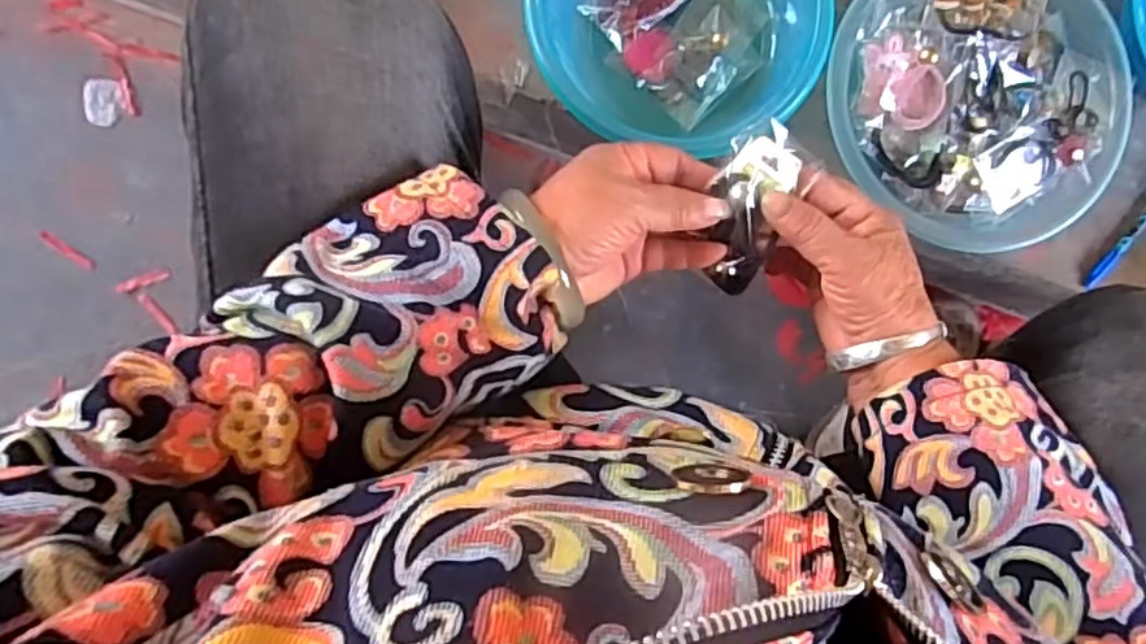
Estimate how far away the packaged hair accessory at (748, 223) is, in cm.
42.7
